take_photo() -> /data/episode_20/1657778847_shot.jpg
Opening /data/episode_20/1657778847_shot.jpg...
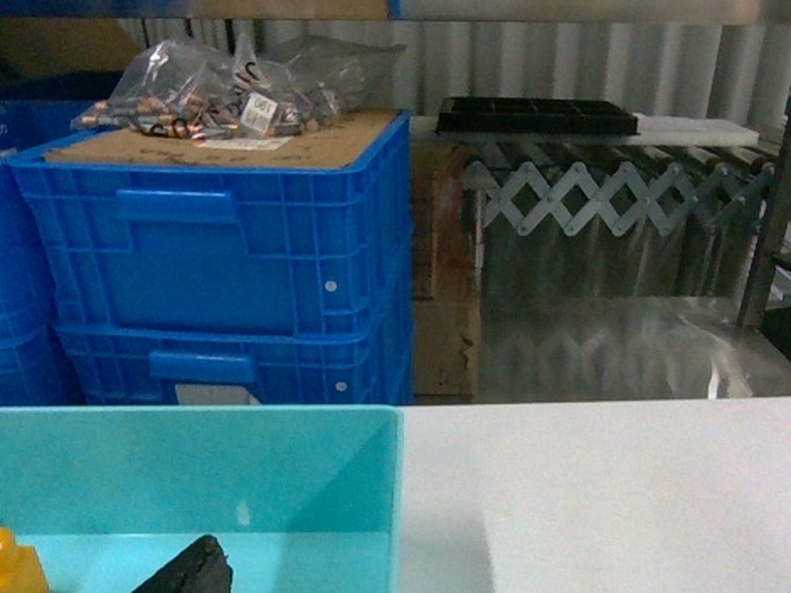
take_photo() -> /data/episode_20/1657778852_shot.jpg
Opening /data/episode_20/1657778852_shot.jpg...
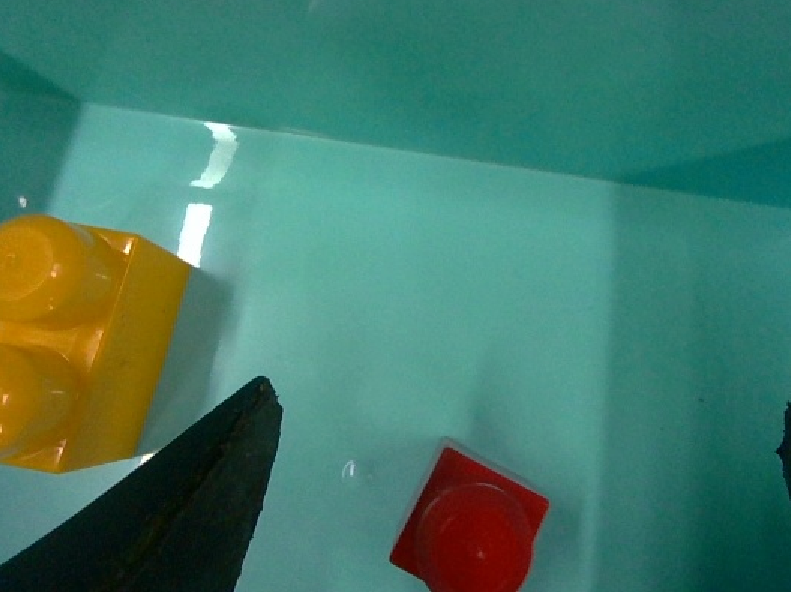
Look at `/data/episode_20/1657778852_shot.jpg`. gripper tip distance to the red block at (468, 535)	0.051m
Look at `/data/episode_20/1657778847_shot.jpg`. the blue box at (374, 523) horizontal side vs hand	left
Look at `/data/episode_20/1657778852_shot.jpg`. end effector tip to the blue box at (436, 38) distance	0.085m
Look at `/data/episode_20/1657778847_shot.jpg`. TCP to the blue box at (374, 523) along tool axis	0.281m
